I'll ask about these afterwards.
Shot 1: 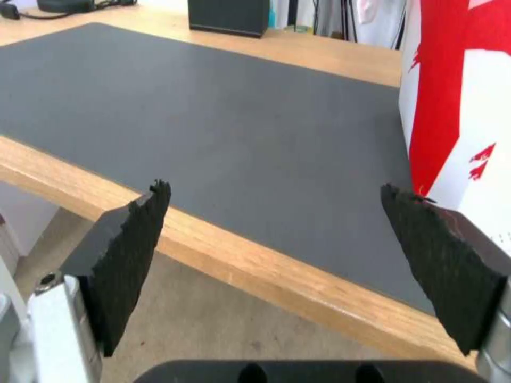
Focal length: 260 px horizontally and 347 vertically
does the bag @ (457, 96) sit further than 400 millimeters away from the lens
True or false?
False
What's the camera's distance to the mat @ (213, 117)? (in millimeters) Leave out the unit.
392
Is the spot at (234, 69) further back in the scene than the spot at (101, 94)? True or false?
True
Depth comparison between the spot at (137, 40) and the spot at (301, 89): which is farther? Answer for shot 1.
spot at (137, 40)
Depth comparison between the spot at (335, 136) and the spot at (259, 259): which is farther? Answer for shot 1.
spot at (335, 136)
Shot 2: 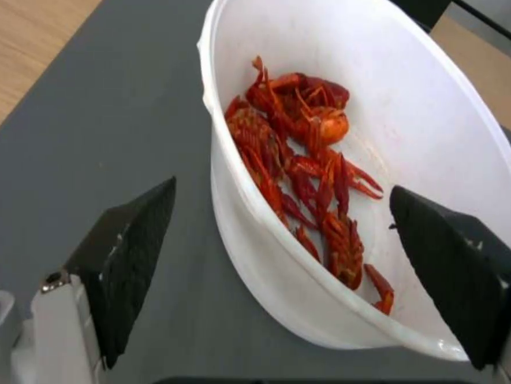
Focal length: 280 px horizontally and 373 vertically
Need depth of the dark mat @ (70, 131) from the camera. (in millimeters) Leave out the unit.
198
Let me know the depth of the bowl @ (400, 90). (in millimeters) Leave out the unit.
251
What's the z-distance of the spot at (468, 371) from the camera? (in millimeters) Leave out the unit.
226
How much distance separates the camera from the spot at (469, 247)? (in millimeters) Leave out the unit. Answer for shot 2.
81
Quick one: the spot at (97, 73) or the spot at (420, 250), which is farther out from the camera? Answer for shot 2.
spot at (97, 73)
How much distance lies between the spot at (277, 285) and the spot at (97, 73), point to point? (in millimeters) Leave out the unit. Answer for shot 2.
192
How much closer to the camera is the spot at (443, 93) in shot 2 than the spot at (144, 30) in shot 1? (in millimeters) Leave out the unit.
452
